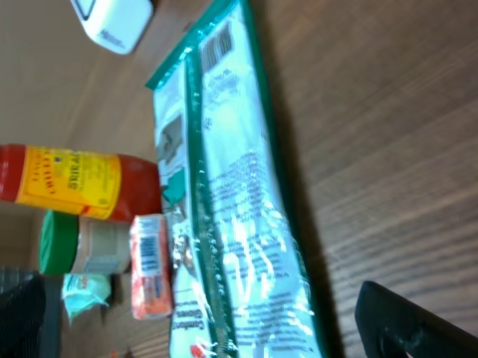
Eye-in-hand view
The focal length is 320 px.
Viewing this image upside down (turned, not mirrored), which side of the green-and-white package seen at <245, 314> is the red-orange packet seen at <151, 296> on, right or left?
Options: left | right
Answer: right
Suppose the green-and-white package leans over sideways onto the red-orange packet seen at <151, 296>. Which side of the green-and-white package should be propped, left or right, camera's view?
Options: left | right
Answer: left
